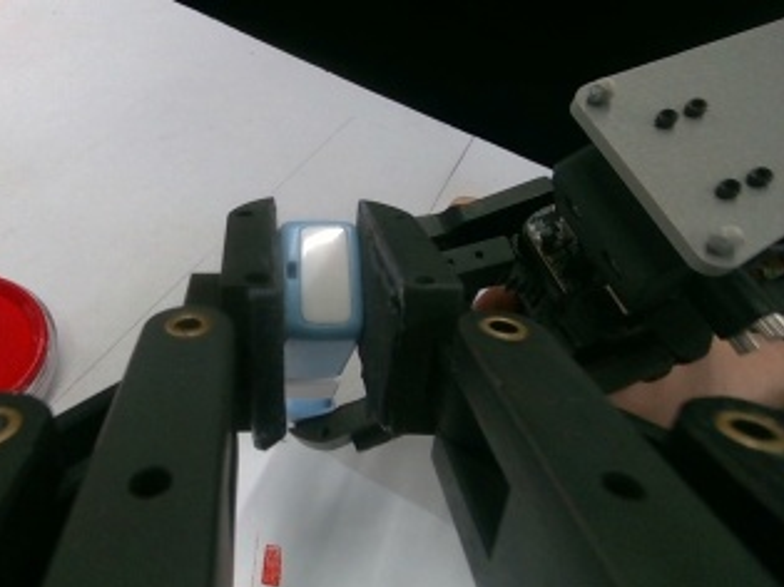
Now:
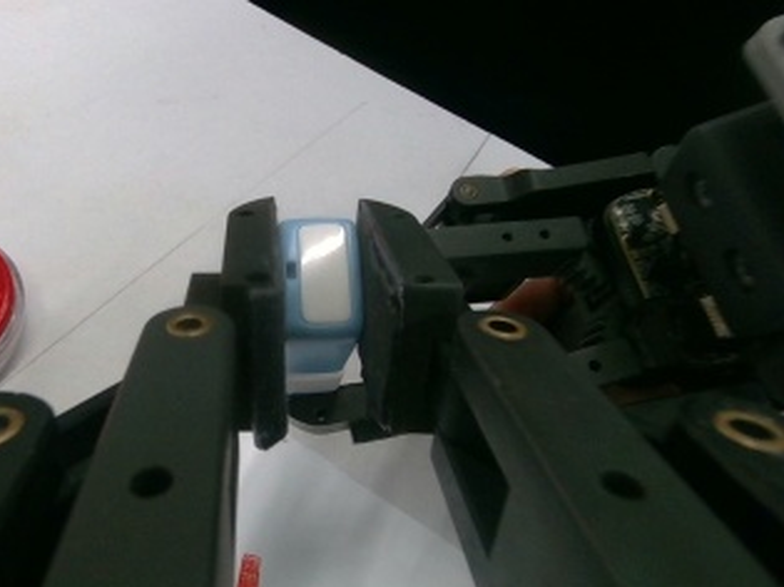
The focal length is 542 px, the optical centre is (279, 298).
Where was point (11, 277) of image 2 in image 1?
[44, 317]
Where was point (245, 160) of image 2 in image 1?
[243, 187]
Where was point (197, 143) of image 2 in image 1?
[198, 174]
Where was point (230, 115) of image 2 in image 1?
[226, 145]
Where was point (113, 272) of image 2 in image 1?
[131, 303]
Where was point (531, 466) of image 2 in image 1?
on the gripper
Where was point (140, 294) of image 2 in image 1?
hidden
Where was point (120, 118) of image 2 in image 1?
[126, 158]
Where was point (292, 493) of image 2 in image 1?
[304, 490]
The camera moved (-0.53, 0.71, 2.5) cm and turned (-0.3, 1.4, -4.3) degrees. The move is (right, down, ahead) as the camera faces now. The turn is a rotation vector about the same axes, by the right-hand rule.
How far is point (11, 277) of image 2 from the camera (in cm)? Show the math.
Match in image 1: (44, 317)
Lens distortion: small
With the camera's turn undone = (44, 317) rotated by (0.3, -1.4, 4.3) degrees = (27, 296)
Shift in y = 296 − 277 = 19 px
Pixels from centre = 296 − 298 = -2 px
Depth = (focal length × move down − pixels from centre × move ahead) ÷ shift = (542 × 0.71 − (-2) × 2.5) ÷ 19 = (384.82 − (-5)) ÷ 19 = 389.82 ÷ 19 = 20.5 cm
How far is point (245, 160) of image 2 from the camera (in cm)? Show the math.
Match in image 1: (243, 187)
Lens distortion: small
With the camera's turn undone = (243, 187) rotated by (0.3, -1.4, 4.3) degrees = (238, 181)
Shift in y = 181 − 160 = 21 px
Pixels from centre = 181 − 298 = -117 px
Depth = (focal length × move down − pixels from centre × move ahead) ÷ shift = (542 × 0.71 − (-117) × 2.5) ÷ 21 = (384.82 − (-292.5)) ÷ 21 = 677.32 ÷ 21 = 32.3 cm
